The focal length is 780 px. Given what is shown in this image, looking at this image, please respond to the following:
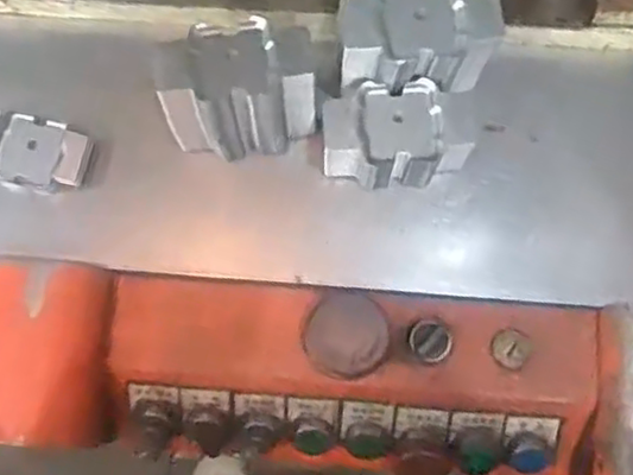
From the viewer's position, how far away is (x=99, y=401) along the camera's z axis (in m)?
0.570

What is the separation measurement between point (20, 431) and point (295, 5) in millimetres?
366

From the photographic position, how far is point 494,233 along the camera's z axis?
23.22 inches

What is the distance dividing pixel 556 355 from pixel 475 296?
0.069 metres

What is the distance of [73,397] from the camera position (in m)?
0.546

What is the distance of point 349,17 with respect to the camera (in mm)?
503

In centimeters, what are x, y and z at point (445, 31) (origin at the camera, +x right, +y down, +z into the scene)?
(8.4, -13.4, 51.1)

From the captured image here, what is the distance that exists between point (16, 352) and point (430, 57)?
13.47 inches

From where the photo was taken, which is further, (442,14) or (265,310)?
(265,310)

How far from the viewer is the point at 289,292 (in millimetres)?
573

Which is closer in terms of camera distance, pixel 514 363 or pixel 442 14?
pixel 442 14

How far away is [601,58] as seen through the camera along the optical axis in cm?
60.1

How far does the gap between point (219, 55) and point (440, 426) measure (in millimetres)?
308

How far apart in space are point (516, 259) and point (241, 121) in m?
0.226

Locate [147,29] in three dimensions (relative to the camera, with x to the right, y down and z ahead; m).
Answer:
(-0.133, -0.165, 0.606)

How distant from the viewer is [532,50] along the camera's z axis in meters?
0.597

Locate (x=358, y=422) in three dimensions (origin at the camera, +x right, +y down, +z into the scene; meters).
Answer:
(0.030, 0.136, 0.580)

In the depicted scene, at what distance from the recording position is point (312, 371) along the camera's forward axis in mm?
569

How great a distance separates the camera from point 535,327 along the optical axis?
573mm

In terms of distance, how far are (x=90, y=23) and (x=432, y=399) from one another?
15.57 inches

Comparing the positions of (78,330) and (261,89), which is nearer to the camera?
(261,89)
